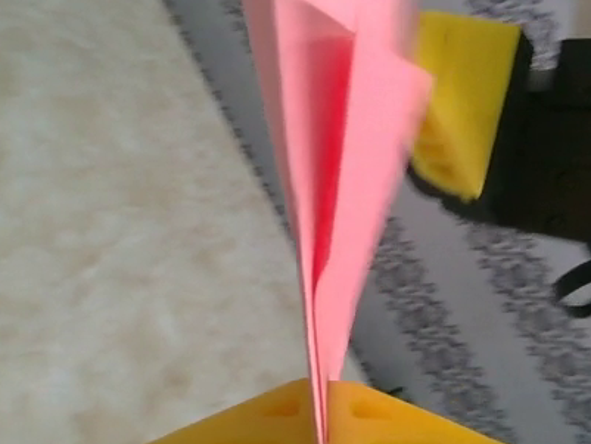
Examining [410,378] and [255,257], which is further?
[410,378]

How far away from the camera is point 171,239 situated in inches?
20.73

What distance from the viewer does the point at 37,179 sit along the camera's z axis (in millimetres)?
435

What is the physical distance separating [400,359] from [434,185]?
1.982 ft

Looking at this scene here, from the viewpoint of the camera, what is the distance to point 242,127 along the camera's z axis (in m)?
0.76

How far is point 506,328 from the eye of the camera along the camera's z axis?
69.5 cm

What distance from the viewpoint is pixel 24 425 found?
0.35 metres

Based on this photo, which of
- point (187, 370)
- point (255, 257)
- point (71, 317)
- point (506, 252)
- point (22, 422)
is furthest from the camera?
point (506, 252)

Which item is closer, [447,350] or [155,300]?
[155,300]

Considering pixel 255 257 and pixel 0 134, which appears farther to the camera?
pixel 255 257

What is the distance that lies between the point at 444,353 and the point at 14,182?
0.53 metres

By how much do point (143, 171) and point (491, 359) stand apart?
0.47 metres

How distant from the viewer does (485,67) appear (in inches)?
6.69

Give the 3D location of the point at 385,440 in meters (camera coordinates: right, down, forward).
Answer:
(0.011, 0.027, 0.072)

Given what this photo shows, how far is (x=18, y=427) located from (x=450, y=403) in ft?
1.79

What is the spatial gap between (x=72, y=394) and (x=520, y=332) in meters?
0.52

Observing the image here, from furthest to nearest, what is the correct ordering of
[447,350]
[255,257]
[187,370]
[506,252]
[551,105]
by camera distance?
[447,350] > [506,252] > [255,257] > [187,370] > [551,105]

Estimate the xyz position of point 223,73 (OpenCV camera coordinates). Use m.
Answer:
(-0.094, -0.196, 0.759)

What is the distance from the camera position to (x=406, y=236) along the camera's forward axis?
715 mm

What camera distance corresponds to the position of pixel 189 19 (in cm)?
76.2

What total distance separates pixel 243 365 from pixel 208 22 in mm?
454

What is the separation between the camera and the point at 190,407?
45.7cm

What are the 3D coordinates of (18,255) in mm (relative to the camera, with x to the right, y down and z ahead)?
(-184, 22, 394)
